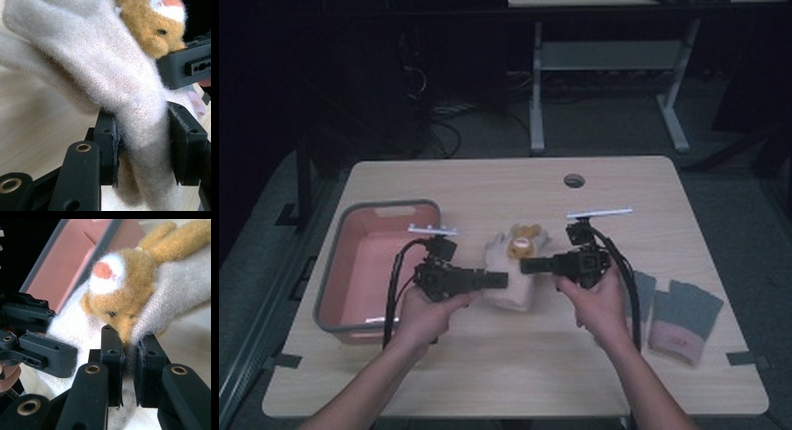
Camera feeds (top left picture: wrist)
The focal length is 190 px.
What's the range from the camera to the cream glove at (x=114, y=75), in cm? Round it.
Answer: Estimated at 9 cm.
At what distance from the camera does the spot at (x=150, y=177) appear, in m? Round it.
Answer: I'd say 0.09 m.
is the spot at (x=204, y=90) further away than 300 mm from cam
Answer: Yep
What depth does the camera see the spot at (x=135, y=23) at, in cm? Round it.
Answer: It's 9 cm away.
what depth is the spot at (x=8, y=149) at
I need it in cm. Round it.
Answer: Around 18 cm.
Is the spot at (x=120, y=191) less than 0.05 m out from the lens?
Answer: Nope
